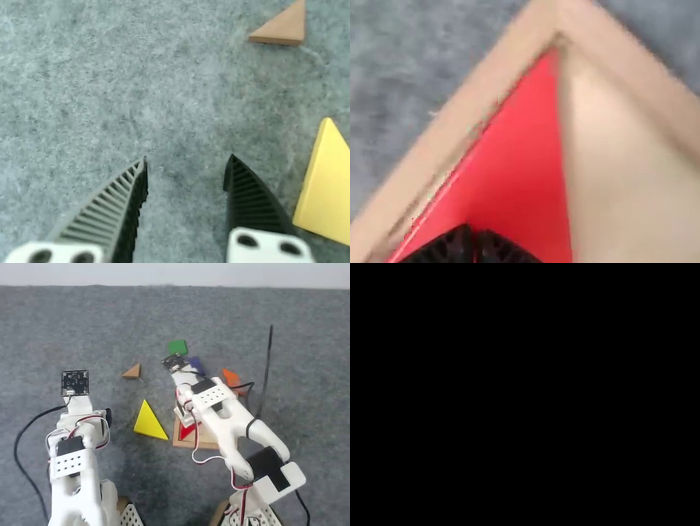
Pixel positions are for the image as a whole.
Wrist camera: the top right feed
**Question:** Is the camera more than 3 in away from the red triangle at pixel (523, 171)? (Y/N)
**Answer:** Y

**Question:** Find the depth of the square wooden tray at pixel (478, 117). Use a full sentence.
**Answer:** The distance between the lens and the square wooden tray at pixel (478, 117) is 4.5 in.

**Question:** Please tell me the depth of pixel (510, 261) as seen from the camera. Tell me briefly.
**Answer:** Pixel (510, 261) has a depth from the camera of 4.2 in.

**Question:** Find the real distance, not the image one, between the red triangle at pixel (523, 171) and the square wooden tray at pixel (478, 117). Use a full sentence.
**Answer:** The straight-line distance between the red triangle at pixel (523, 171) and the square wooden tray at pixel (478, 117) is 0.7 in.

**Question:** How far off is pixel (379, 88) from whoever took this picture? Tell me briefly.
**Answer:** The range from the camera to pixel (379, 88) is 4.8 in.

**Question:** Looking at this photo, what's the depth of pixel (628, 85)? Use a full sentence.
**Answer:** As far as I can tell, pixel (628, 85) is 4.6 in from the camera.

